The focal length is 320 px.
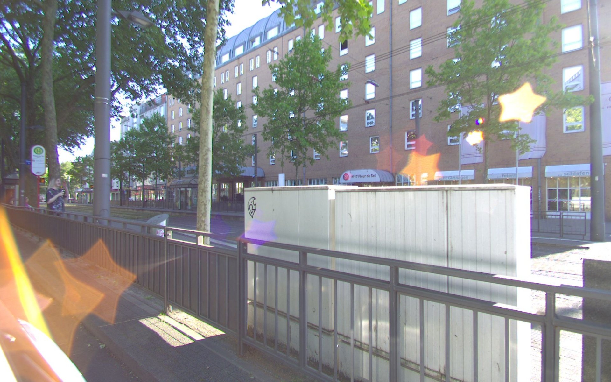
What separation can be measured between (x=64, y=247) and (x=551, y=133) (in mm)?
28356

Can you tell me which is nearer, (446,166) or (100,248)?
(100,248)

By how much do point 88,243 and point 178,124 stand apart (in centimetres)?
6149

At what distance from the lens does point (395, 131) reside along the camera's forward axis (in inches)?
1210

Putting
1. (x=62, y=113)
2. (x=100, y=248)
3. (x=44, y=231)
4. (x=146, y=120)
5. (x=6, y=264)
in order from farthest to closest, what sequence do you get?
(x=146, y=120) > (x=62, y=113) > (x=44, y=231) > (x=6, y=264) > (x=100, y=248)

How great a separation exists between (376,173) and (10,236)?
24.8 meters

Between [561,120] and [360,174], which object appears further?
[360,174]

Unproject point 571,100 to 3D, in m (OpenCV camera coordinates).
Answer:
(9.31, -2.98, 10.92)

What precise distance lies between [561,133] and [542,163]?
2219 millimetres

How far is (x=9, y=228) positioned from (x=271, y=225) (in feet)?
40.5

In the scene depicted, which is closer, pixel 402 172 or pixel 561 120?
pixel 561 120

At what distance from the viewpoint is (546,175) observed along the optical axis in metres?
22.6

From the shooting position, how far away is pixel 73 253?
21.4 feet

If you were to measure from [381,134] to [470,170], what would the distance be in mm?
9061

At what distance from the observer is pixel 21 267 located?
22.1 ft

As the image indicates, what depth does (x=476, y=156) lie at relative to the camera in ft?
70.7

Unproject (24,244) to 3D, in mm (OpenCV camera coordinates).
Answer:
(-8153, 1550, 9353)

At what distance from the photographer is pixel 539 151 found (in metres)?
19.1

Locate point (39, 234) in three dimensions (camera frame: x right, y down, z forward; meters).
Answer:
(-7.71, 1.27, 9.36)

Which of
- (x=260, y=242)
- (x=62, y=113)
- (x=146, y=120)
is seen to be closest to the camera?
(x=260, y=242)

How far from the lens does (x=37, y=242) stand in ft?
31.1

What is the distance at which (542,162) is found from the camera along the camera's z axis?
22.8 metres

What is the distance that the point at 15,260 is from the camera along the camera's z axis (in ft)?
24.5
